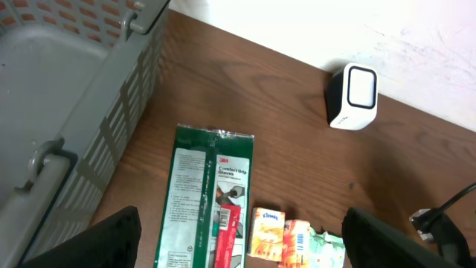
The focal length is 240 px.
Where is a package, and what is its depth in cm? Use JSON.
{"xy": [212, 153], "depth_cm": 42.3}
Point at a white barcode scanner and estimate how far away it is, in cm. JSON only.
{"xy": [351, 95], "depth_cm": 48.8}
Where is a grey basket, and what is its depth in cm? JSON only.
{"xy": [79, 45], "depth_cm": 40.9}
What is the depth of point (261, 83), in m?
0.52
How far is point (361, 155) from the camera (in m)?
0.53
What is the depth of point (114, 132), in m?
0.24
